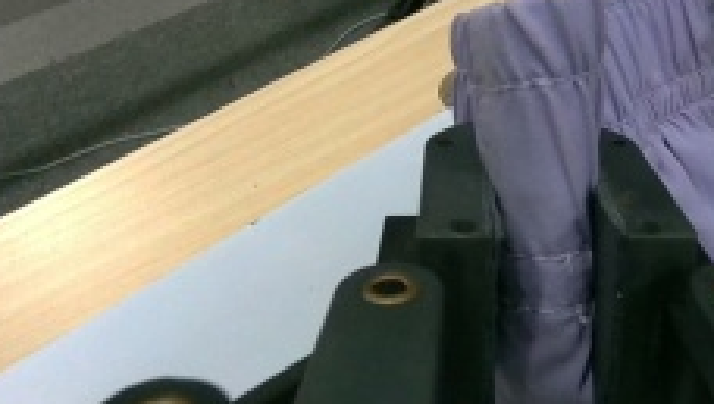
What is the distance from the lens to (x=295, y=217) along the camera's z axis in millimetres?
314

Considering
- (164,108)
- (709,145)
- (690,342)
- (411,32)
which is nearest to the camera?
(690,342)

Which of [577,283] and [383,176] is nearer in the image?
[577,283]

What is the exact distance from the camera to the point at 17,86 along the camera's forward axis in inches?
57.19

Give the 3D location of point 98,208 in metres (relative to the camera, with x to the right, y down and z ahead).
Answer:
(-0.123, 0.002, 0.357)

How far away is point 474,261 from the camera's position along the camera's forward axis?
7.8 cm

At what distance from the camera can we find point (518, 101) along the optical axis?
8.5 cm

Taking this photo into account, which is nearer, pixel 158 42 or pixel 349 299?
pixel 349 299

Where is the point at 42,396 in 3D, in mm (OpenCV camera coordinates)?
(-112, 69, 275)

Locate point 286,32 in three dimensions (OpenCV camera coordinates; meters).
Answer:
(-0.150, -0.372, 1.504)

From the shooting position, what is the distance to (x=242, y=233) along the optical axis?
0.311 metres

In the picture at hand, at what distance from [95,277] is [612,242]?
0.294 metres

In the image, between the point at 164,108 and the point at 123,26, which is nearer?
the point at 164,108

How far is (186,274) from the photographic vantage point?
301 millimetres

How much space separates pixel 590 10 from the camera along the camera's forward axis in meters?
0.082

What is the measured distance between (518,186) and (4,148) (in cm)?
142.2

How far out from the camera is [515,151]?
8.7cm

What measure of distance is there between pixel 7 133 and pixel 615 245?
1462 millimetres

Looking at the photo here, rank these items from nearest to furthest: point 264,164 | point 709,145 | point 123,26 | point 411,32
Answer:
point 709,145 < point 264,164 < point 411,32 < point 123,26

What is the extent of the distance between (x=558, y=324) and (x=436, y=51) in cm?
34.3

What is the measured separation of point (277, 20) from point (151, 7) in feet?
0.956

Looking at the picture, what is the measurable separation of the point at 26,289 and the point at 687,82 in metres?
0.298

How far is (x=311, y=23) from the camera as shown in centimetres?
151.2
